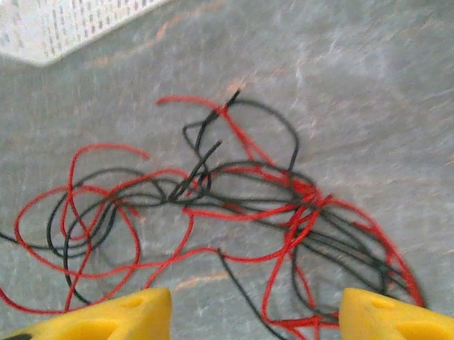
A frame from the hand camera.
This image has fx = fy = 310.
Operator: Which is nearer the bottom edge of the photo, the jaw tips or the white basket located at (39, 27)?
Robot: the jaw tips
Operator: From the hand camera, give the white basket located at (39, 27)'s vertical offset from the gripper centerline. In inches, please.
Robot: 3.1in up
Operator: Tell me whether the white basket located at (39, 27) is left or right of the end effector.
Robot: left
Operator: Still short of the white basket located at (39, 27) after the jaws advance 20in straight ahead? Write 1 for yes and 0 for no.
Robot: 0
